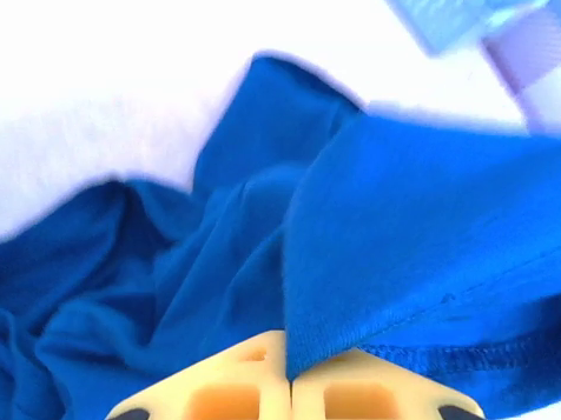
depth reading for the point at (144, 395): 6.9 centimeters.
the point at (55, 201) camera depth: 28.0 centimeters.
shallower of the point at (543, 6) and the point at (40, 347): The point at (40, 347).
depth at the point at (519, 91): 68.3 centimeters.
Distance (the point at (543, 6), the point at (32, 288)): 70.9 centimeters.
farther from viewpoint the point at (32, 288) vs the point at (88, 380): The point at (32, 288).
